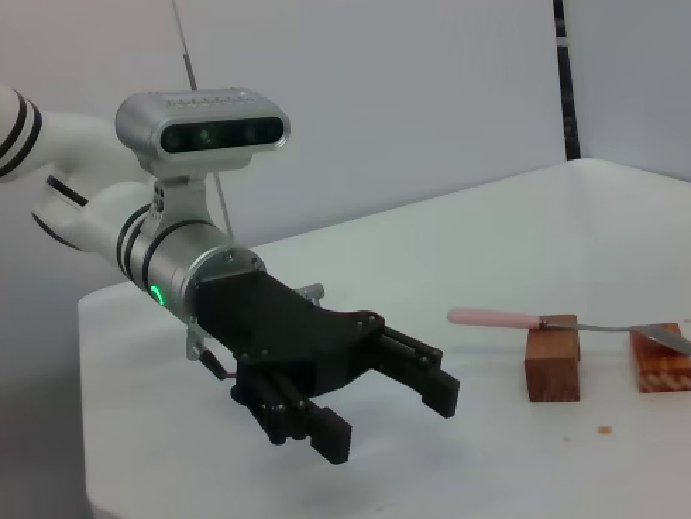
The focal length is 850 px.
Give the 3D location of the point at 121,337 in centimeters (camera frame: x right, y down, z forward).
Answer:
(-19.0, 6.7, 73.0)

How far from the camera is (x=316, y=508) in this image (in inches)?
17.92

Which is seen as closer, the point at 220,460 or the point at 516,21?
the point at 220,460

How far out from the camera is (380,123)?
91.8cm

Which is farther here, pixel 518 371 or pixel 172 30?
pixel 172 30

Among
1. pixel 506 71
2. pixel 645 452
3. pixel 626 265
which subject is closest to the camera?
pixel 645 452

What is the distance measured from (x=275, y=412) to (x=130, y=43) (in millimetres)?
543

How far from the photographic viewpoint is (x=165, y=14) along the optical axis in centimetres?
83.3

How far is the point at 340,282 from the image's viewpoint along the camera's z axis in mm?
762

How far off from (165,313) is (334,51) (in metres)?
0.325

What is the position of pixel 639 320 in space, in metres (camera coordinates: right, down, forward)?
(0.203, 0.042, 0.591)

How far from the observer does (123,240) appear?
53.0 cm

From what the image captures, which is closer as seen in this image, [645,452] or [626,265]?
[645,452]

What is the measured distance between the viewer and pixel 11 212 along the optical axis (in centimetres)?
82.7

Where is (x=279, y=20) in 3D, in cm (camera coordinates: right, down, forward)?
(-6.6, -24.0, 86.1)

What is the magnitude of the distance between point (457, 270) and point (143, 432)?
0.305 m

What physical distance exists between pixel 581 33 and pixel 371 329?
61.0cm

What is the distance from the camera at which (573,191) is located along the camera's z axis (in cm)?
89.2

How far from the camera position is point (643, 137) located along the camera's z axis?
891 mm

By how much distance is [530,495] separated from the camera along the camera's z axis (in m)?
0.433

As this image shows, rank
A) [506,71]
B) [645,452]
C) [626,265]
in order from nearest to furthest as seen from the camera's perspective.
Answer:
[645,452] → [626,265] → [506,71]

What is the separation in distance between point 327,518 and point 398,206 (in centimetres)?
54.6

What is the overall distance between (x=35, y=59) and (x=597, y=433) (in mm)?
621
